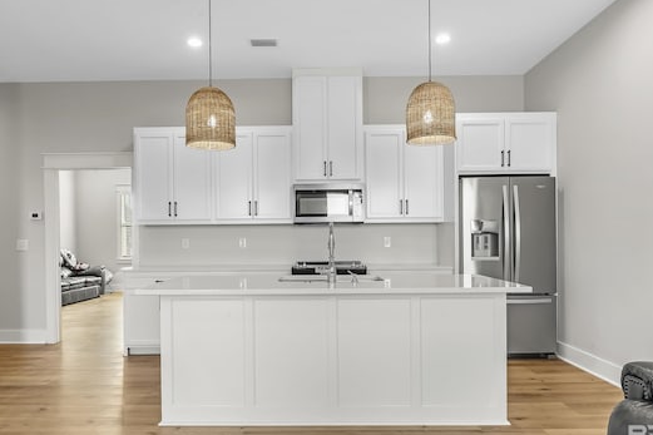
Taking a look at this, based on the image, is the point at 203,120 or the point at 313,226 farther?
the point at 313,226

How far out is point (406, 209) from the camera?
5040 mm

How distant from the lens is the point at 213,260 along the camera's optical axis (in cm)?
537

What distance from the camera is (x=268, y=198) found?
5.04 meters

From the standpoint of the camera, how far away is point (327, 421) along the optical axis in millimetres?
2923

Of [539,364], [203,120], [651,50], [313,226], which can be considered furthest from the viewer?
[313,226]

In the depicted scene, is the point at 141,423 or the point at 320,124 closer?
the point at 141,423

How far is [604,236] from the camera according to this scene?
3906 mm

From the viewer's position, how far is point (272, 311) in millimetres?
2934

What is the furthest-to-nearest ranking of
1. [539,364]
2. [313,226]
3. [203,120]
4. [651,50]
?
[313,226] → [539,364] → [651,50] → [203,120]

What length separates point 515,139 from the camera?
185 inches

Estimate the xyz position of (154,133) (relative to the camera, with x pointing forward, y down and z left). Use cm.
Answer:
(498, -87, 177)

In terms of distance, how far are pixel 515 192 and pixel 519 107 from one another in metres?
1.39

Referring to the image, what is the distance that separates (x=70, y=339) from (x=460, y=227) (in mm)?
4398

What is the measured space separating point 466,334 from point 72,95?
480cm

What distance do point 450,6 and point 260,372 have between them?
2962 mm

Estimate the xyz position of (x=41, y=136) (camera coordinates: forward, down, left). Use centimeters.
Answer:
(530, -90, 314)

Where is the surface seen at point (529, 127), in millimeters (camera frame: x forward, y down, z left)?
(4702, -858, -1924)

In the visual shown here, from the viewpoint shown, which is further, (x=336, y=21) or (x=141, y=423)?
(x=336, y=21)

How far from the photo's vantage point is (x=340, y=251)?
5359mm

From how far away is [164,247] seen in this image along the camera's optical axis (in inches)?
211

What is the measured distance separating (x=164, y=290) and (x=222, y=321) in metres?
0.39

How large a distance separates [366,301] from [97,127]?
394cm
